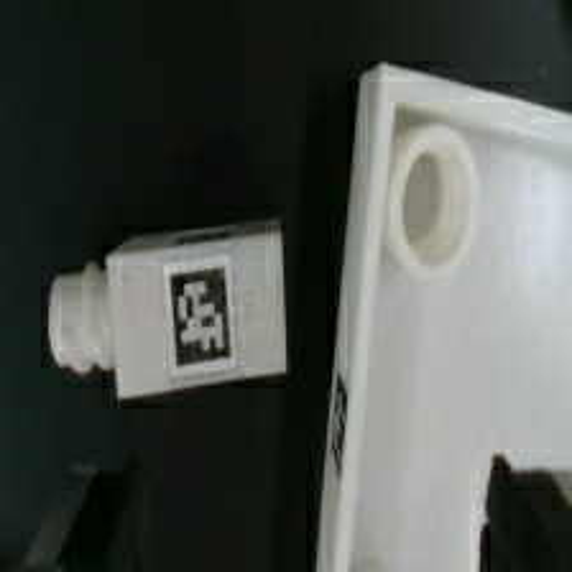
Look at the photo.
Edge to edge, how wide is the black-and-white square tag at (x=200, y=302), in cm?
Around 2.4 centimeters across.

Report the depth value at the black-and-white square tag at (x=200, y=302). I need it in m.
0.147 meters or so.

